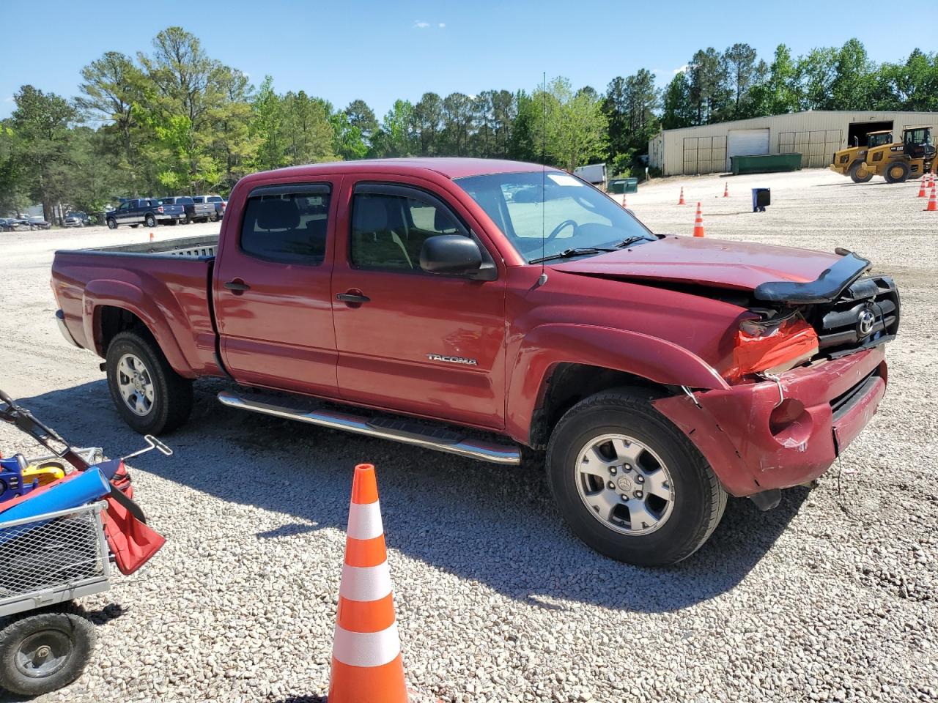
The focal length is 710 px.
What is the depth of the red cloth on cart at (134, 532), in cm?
318.8
